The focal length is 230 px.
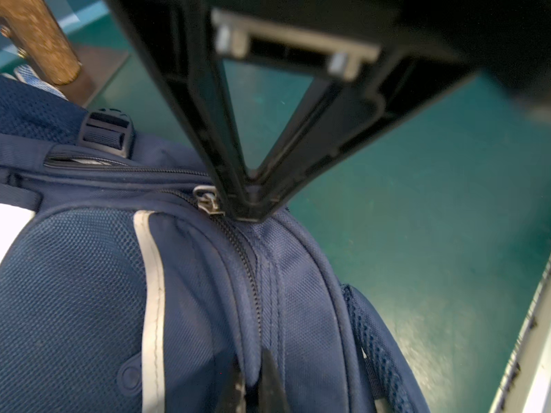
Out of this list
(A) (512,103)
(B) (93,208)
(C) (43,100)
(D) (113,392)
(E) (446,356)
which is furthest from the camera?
(A) (512,103)

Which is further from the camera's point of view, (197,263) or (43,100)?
(43,100)

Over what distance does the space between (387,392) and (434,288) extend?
0.388 feet

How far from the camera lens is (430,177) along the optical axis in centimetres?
24.9

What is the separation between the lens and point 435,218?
23.0 cm

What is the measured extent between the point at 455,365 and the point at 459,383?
0.010 meters

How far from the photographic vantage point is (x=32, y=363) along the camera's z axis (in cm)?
8.7

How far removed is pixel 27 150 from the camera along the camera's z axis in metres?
0.135

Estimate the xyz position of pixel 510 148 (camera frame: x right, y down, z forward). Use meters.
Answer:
(0.242, -0.057, 0.270)

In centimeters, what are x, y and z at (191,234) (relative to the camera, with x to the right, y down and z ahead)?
(-4.2, 1.3, 11.1)

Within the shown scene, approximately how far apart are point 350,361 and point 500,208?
224 millimetres

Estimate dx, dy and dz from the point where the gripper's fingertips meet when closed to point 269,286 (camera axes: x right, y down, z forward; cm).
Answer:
(0.6, -1.8, 1.4)

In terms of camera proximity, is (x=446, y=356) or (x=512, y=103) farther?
(x=512, y=103)

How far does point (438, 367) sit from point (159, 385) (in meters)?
0.192

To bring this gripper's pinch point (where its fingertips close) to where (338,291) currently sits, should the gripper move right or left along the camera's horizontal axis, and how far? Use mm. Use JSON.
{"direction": "right", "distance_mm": 41}

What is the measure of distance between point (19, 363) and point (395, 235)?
25.8 cm

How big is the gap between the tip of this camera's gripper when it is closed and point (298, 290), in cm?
3.3

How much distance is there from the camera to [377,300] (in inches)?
7.66

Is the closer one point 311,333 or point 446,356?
point 311,333

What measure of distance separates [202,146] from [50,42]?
13.96 inches

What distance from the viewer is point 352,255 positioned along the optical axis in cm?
20.9

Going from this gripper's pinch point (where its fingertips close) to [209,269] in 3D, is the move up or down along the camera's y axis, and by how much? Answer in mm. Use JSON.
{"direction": "up", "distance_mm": 26}

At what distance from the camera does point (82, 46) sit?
1.042 ft

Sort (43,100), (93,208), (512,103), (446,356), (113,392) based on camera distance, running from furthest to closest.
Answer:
(512,103) → (446,356) → (43,100) → (93,208) → (113,392)

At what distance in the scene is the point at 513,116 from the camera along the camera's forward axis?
0.291 meters

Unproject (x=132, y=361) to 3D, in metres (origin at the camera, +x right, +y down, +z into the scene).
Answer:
(-0.065, 0.066, 0.096)

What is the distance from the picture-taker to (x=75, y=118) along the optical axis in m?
0.164
